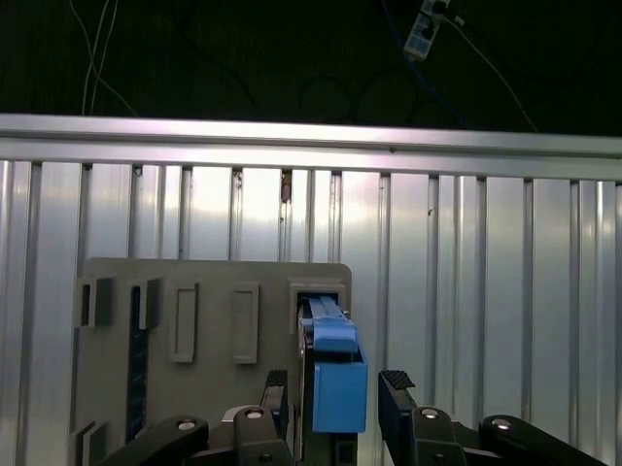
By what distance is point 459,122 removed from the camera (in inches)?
45.65

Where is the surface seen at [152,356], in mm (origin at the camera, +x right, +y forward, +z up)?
(-119, 293, -91)

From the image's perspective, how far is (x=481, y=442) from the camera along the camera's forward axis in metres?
0.105

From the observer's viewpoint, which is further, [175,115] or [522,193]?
[175,115]

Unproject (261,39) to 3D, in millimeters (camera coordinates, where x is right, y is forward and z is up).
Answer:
(-139, 1144, 592)

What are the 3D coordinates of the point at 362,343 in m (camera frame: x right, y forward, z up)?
(0.042, 0.306, -0.084)

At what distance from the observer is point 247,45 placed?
3.750 feet

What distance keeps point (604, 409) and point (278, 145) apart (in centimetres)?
34.4

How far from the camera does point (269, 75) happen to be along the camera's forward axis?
3.745ft

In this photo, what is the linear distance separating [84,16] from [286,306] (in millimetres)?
1289

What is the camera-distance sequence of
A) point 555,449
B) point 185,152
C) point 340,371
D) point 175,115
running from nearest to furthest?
point 555,449, point 340,371, point 185,152, point 175,115

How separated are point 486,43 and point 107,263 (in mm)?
1279

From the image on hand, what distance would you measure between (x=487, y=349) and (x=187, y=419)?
0.276 metres

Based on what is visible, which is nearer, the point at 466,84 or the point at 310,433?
the point at 310,433

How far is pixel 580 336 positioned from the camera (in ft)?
1.032

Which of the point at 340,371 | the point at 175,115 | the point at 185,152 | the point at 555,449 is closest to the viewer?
the point at 555,449

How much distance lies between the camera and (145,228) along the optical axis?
1.006 feet

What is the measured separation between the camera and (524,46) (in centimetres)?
117.6

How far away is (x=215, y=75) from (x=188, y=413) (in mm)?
1063

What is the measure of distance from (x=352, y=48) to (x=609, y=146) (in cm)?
97.5

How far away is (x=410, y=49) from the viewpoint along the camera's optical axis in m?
1.158

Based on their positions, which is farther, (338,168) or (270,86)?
(270,86)

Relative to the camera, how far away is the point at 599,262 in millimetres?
318
